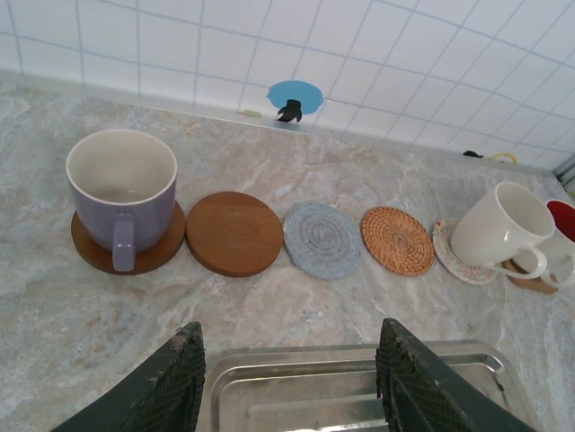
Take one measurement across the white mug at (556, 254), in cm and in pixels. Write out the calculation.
Actual size ~ 12.3 cm
Opposite edges: (556, 200), (556, 287)
Size in pixels = 287 - 200 = 87 px
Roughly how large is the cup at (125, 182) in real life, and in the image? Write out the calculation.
Actual size ~ 11.2 cm
Opposite edges: (111, 130), (143, 249)
Size in pixels = sqrt((143 - 111)**2 + (249 - 130)**2) = 123 px
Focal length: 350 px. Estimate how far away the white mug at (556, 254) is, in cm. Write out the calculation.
Depth = focal length * actual size / size in pixels = 350 * 12.3 / 87 = 49.5 cm
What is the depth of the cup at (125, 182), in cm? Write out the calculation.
Depth = focal length * actual size / size in pixels = 350 * 11.2 / 123 = 31.9 cm
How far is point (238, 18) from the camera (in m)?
0.45
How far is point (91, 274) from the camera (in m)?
0.33
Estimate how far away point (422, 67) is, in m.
0.54
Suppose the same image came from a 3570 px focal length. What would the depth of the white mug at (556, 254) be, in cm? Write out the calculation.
Depth = focal length * actual size / size in pixels = 3570 * 12.3 / 87 = 504.7 cm
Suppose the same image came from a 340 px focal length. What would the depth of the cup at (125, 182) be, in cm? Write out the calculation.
Depth = focal length * actual size / size in pixels = 340 * 11.2 / 123 = 31.0 cm
